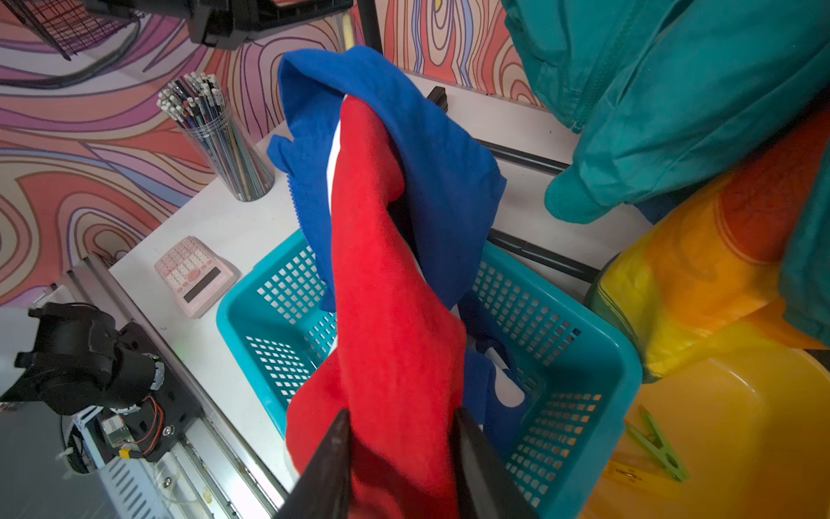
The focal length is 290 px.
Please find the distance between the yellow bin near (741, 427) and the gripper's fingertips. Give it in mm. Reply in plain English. The straight-line distance between the gripper tips and the yellow bin near (741, 427) is 416 millimetres.
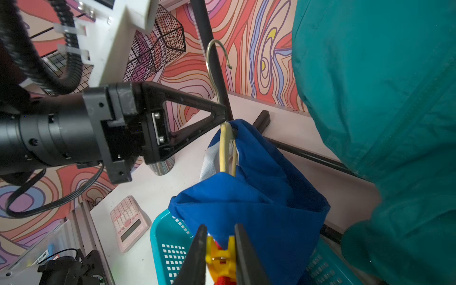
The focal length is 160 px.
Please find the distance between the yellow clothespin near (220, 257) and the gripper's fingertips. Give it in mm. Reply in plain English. The straight-line distance between the gripper tips and the yellow clothespin near (220, 257) is 14 millimetres.
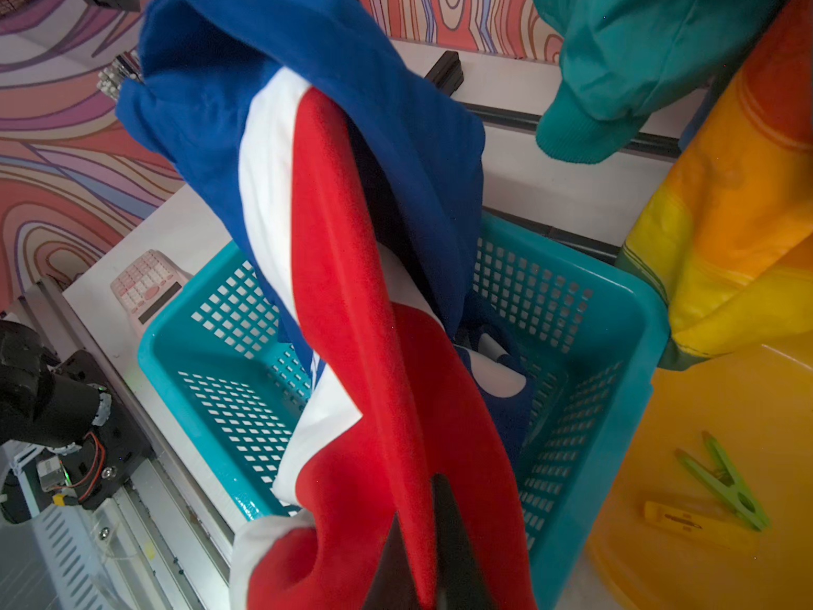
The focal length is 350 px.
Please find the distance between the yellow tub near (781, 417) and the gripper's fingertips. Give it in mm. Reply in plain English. The straight-line distance between the gripper tips and the yellow tub near (781, 417) is 331 millimetres.
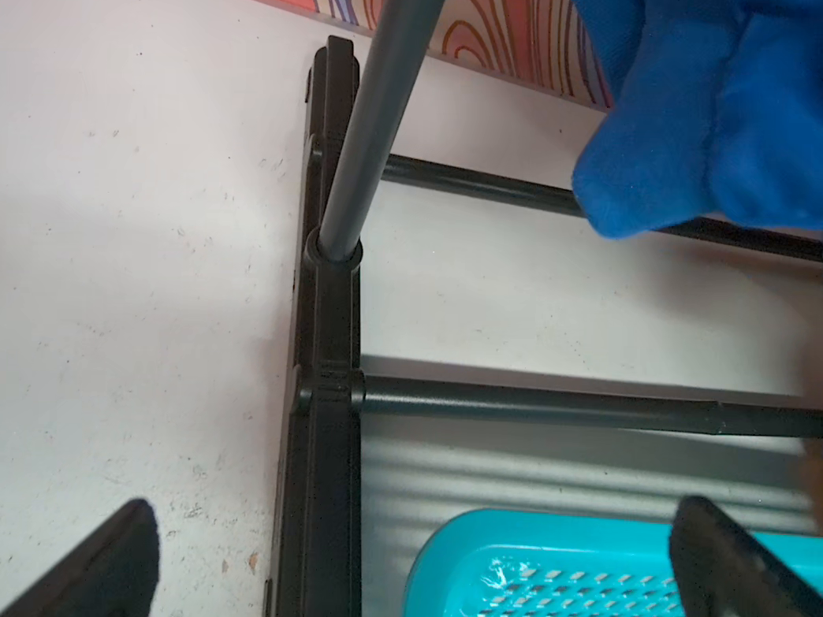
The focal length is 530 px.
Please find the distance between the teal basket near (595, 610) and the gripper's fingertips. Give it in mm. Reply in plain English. The straight-line distance between the gripper tips and the teal basket near (595, 610) is 191 millimetres.
